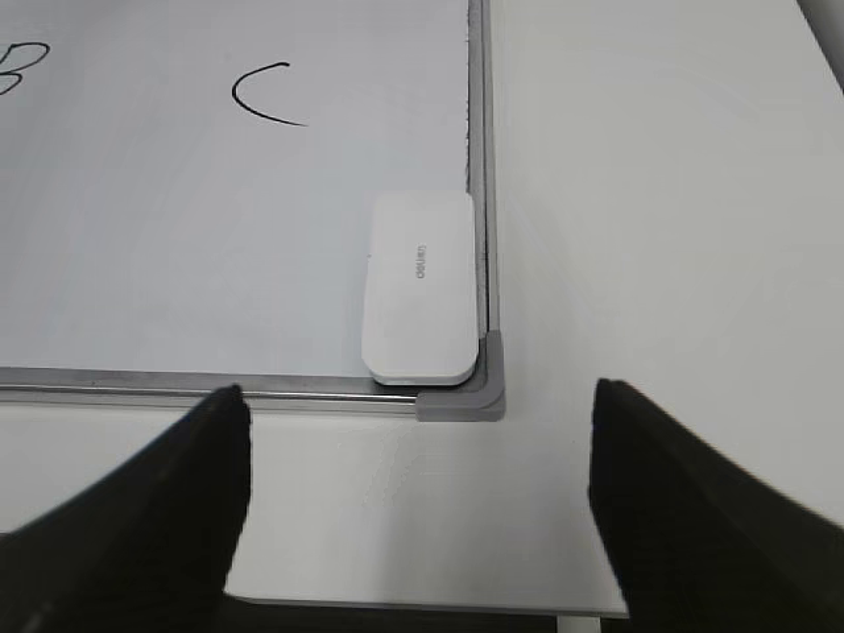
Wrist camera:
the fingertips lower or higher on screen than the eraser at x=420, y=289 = lower
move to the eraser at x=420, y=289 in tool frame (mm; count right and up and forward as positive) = (5, -77, 235)
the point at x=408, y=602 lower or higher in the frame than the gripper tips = lower
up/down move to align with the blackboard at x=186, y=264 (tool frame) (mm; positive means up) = -78
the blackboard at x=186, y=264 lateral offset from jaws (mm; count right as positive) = -140
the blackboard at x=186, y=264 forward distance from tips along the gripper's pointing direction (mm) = 280
